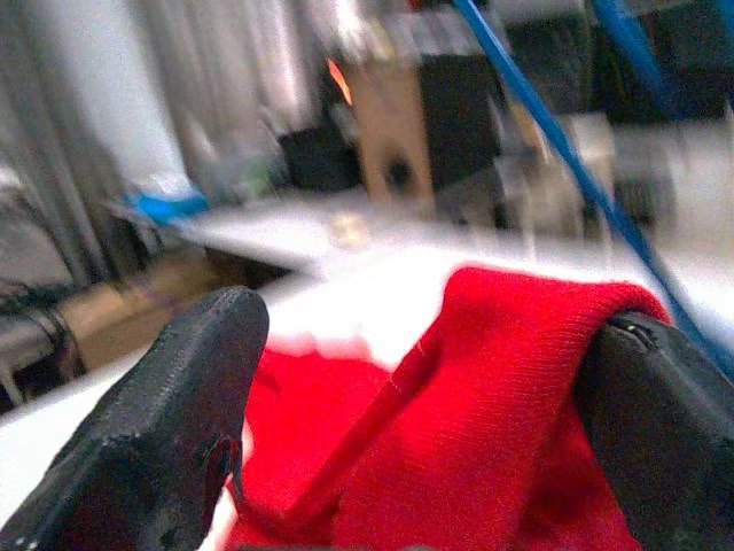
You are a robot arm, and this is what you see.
- need distance pixel (221, 385) to pixel (540, 432)
Use mm. No need to be exact. Answer in JSON.
- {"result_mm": 57}
- How far does pixel (204, 320) lie from the point of view of this shot in mm? No need to be exact. Answer in JSON.
- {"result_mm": 76}
- Which is at a greater distance from the camera, pixel (678, 425) or pixel (540, 432)? Answer in JSON.
- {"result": "pixel (540, 432)"}
- In this image, is pixel (693, 429) over 120 mm away from the camera? Answer in JSON.
- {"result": false}
- Tell me the distance from the viewpoint to pixel (711, 425). Use mm. No need to be exact. Answer in JSON.
- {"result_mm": 60}
- Estimate the distance that separates pixel (204, 320) and pixel (693, 429). Use mm. No need to be exact. Answer in JSON.
- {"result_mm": 73}
